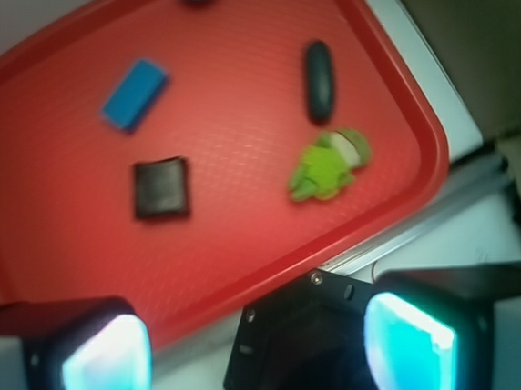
Question: What gripper opening do I need for the green animal?
A) 1.6 inches
B) 0.8 inches
Answer: A) 1.6 inches

Question: Please estimate the real-world length of the green animal, taking its longest visible dimension.
A) 2.9 inches
B) 1.4 inches
Answer: A) 2.9 inches

Question: The green animal — depth?
A) 13.8 inches
B) 9.0 inches
Answer: B) 9.0 inches

